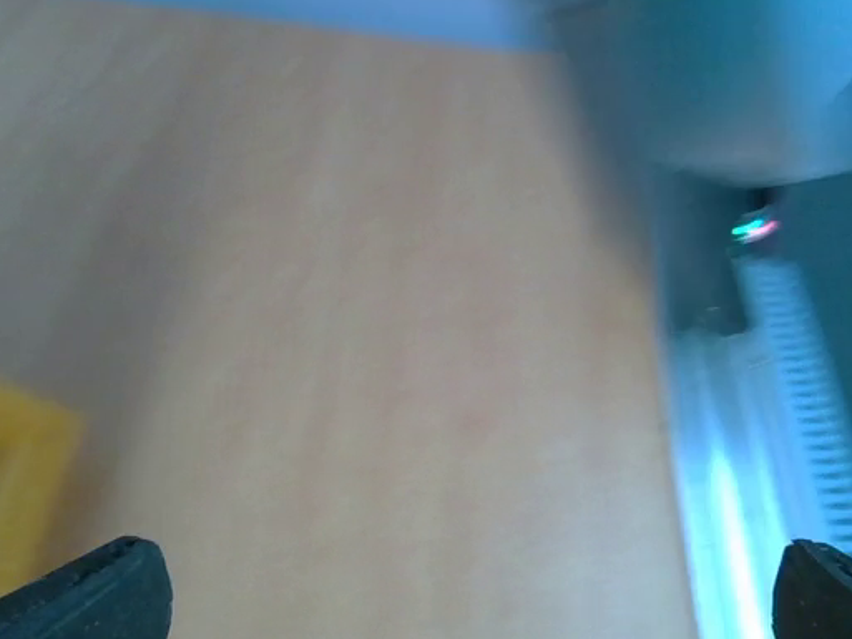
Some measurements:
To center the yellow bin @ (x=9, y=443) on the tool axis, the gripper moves 10.6 in to the left and 5.5 in down.
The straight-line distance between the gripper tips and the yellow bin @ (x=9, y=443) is 15.2 in.
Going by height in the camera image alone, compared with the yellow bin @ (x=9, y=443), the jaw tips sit lower.
